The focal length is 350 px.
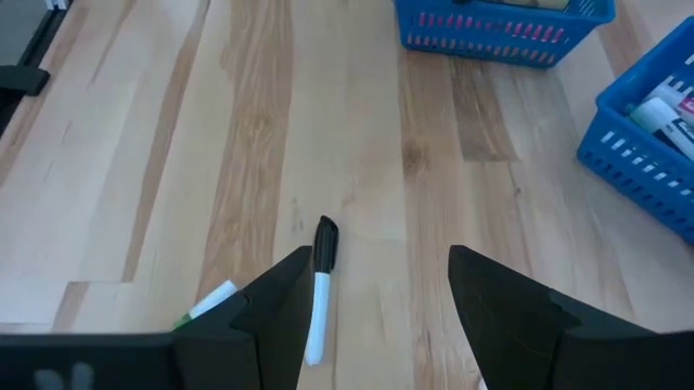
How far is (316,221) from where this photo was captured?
238 millimetres

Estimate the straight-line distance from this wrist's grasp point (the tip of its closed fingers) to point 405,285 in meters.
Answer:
0.117

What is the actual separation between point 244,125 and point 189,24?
137 mm

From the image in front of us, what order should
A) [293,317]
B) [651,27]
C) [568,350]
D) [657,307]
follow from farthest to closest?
[651,27] → [657,307] → [293,317] → [568,350]

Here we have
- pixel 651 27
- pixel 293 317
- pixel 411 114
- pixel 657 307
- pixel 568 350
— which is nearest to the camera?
pixel 568 350

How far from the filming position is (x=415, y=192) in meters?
0.244

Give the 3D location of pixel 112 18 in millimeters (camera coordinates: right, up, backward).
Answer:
(-227, 171, -334)

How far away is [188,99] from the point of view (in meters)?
0.288

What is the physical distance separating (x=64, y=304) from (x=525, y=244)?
0.296 metres

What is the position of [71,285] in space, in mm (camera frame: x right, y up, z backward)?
(-180, -57, -225)

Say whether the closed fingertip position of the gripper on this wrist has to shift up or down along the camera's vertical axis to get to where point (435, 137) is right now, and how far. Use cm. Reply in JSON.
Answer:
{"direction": "up", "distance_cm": 6.3}

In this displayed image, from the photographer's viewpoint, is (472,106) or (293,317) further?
(472,106)

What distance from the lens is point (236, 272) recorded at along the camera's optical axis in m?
0.225

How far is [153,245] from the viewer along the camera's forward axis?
0.235 metres

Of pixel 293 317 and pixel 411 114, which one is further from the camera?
pixel 411 114

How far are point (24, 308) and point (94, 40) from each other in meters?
0.241

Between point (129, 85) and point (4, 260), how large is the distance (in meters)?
0.158

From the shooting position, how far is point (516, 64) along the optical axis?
11.41 inches

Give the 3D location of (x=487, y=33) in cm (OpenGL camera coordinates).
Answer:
(10.6, 12.4, -26.5)

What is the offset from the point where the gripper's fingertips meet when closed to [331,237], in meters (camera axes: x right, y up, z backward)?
(-0.021, -0.007, -0.114)

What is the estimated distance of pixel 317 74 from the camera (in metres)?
0.294

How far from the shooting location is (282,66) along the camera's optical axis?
299 mm

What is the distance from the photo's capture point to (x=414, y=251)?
226 mm

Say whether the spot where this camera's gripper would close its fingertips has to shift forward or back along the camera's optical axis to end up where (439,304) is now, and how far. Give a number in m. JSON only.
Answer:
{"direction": "forward", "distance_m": 0.102}

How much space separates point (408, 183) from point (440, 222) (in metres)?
0.035

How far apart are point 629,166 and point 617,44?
0.149m

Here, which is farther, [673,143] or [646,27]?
[646,27]
